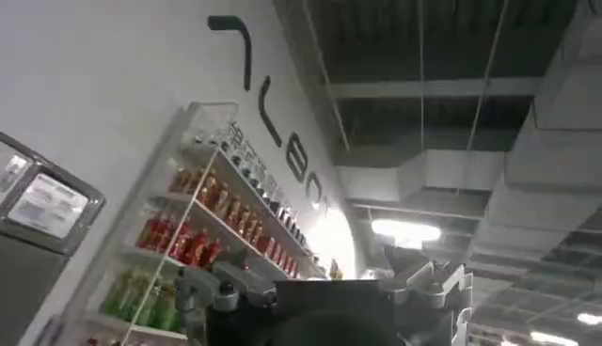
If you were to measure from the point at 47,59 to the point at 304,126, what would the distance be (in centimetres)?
279.0

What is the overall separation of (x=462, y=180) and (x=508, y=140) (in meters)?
0.996

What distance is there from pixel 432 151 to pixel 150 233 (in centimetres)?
408.7

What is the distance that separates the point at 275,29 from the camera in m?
2.934

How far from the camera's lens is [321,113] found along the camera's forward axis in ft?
14.300

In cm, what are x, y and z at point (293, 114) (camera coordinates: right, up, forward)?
(-13.0, 72.3, 347.6)

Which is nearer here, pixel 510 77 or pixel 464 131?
pixel 510 77

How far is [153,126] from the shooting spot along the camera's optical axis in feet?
5.607

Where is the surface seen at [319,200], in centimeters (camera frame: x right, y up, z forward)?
(21.3, -31.1, 453.7)

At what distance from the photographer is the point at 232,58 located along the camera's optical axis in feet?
7.739

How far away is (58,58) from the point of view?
124.6 cm

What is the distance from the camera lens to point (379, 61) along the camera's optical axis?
3915 millimetres

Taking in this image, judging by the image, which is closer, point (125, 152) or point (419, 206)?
point (125, 152)

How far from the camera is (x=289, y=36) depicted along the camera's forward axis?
322.1 cm

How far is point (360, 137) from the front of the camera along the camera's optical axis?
5.179m

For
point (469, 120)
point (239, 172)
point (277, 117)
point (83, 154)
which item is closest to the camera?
point (83, 154)

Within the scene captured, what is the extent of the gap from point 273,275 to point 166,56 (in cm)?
186.8

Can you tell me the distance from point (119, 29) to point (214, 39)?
2.482 ft

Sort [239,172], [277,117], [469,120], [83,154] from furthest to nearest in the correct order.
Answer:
[469,120], [277,117], [239,172], [83,154]

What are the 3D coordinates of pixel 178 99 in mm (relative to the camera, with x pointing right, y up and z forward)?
(-761, 481, 1867)

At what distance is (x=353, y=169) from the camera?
496.2 cm

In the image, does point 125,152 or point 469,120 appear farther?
point 469,120

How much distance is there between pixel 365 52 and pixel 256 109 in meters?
2.124
